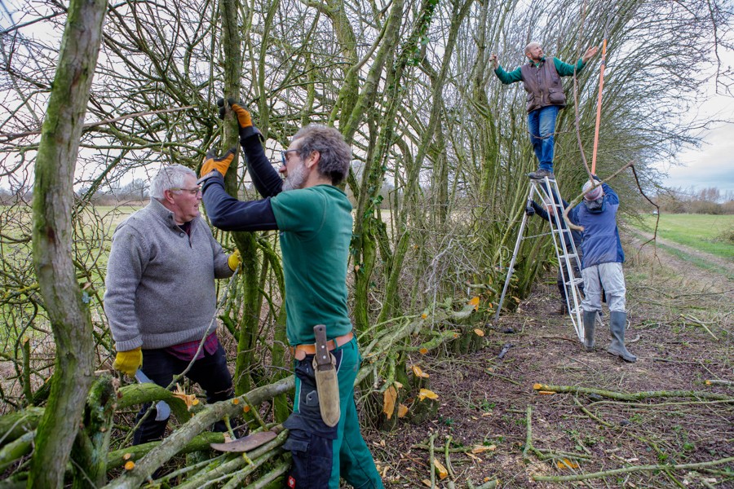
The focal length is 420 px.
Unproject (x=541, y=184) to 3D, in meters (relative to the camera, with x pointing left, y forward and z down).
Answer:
(-2.40, 5.72, -0.83)

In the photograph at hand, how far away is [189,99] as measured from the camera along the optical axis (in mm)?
2742

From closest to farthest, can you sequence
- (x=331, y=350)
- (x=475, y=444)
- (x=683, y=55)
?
(x=331, y=350)
(x=475, y=444)
(x=683, y=55)

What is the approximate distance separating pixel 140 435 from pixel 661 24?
28.8 feet

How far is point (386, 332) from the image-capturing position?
132 inches

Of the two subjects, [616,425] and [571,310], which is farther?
[571,310]

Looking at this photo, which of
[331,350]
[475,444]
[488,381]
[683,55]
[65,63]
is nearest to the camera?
[65,63]

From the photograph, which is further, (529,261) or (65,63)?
(529,261)

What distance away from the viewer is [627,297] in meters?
7.55

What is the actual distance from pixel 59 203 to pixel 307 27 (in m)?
4.27

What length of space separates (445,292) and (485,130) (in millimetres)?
3400

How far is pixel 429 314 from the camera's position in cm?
372

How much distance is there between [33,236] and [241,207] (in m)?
0.85

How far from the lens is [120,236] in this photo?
2.21m

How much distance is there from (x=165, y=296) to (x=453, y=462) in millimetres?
2305

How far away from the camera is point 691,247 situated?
17766mm

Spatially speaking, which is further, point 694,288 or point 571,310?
point 694,288

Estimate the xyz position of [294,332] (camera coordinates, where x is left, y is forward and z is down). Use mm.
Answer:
(357, 2033, 433)

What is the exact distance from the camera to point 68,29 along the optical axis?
879mm

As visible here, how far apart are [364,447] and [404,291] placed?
2.15m

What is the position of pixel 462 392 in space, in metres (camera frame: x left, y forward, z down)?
(-0.94, 4.06, 1.45)

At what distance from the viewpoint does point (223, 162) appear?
6.43ft

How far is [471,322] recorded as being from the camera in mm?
4840
